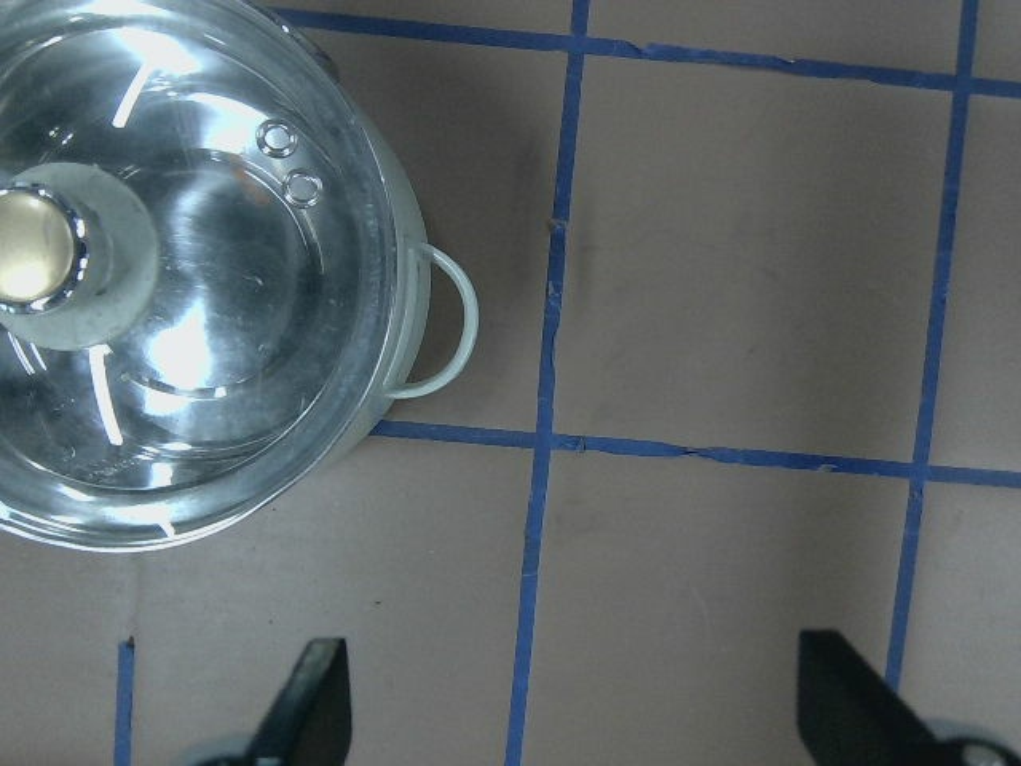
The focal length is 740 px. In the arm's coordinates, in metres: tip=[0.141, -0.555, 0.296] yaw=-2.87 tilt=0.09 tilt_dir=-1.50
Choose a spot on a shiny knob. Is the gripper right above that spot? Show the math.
Shiny knob: at (37, 232)
Going straight down, the gripper lands at: (527, 473)
Error right in the picture: about -0.171 m
Error up in the picture: about 0.112 m
Picture right, in the arm's axes = (cos(yaw), sin(yaw)) = (cos(-2.87), sin(-2.87)) = (-0.963, -0.268)
Picture up, in the arm's axes = (-sin(yaw), cos(yaw)) = (0.268, -0.963)
Move = error right * picture right + error up * picture up = -0.171 * (-0.963, -0.268) + 0.112 * (0.268, -0.963) = (0.195, -0.062) m
Target = tip + move = (0.141, -0.555) + (0.195, -0.062) = (0.336, -0.617) m
Distance to move = sqrt(0.195^2 + (-0.062)^2) = 0.205 m
Lined up (within 0.02 m)? 0.205 >= 0.02, so no
